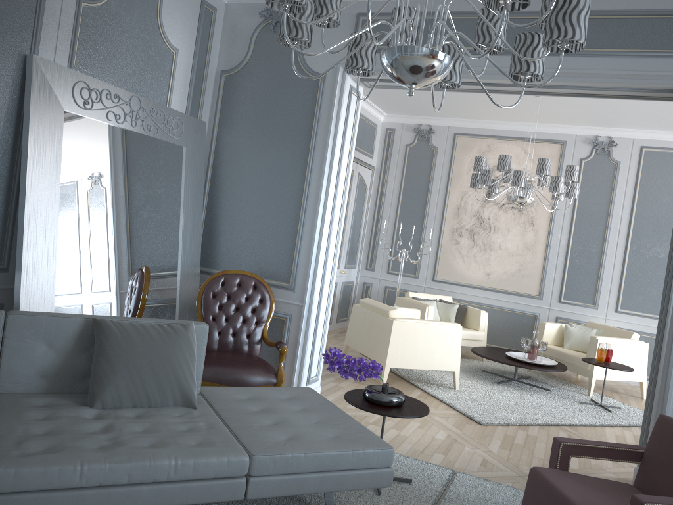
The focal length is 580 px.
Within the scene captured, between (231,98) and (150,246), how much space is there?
1229 mm

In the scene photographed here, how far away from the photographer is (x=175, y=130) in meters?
3.74

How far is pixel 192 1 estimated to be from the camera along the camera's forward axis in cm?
382

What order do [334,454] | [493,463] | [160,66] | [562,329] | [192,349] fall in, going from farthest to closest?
[562,329] → [160,66] → [493,463] → [192,349] → [334,454]

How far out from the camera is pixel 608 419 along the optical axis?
4.63 meters

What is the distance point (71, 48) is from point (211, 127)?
1.26 meters

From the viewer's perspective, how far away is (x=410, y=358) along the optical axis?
4.69 meters

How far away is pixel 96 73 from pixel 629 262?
5639 mm

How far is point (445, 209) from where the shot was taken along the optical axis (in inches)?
282

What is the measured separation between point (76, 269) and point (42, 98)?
2.85ft

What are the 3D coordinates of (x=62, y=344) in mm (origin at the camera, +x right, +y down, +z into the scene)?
(-1095, 410, 2330)

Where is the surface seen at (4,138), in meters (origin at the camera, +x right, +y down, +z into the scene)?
(-1.56, -0.49, 2.74)

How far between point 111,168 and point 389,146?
4709 millimetres

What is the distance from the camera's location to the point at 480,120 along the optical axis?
6.97 m

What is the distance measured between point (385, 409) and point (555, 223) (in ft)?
15.5

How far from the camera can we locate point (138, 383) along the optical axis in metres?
2.27

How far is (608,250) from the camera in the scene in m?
6.45

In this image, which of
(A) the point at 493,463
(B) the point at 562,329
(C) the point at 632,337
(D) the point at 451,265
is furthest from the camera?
(D) the point at 451,265

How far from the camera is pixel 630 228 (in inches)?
251

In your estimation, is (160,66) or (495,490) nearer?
(495,490)

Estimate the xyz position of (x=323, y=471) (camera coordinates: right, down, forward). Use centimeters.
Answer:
(-5, 83, 213)

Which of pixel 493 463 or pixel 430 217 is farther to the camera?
pixel 430 217

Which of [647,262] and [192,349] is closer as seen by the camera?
[192,349]
